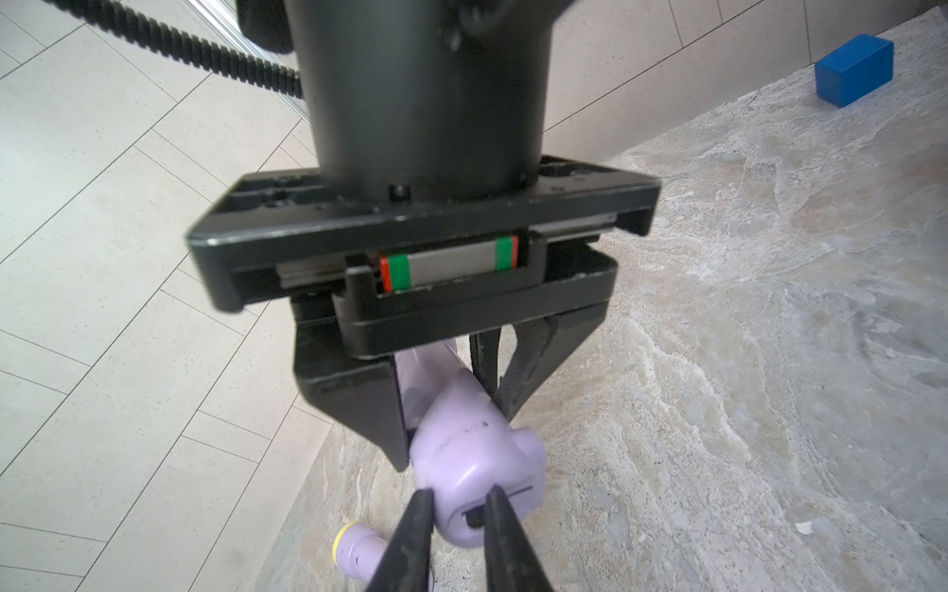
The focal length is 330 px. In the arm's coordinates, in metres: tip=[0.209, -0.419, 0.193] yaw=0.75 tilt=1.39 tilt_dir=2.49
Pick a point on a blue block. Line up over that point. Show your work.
Blue block: at (855, 70)
Spot straight below the gripper: (463, 499)
Gap right in the picture ≈ 0.262 m
Gap up in the picture ≈ 0.261 m
Picture right, in the arm's axes = (cos(yaw), sin(yaw)) = (cos(0.75), sin(0.75)) = (0.732, 0.682)
Picture up, in the arm's axes = (-sin(yaw), cos(yaw)) = (-0.682, 0.732)
Move = gap right × picture right + gap up × picture up = 0.262 × (0.732, 0.682) + 0.261 × (-0.682, 0.732) = (0.014, 0.370) m
New position = tip + move = (0.209, -0.419) + (0.014, 0.370) = (0.223, -0.049) m
Length of the move = √(0.014² + 0.370²) = 0.370 m
Lined up already (within 0.02 m)? 0.370 ≥ 0.02, so no
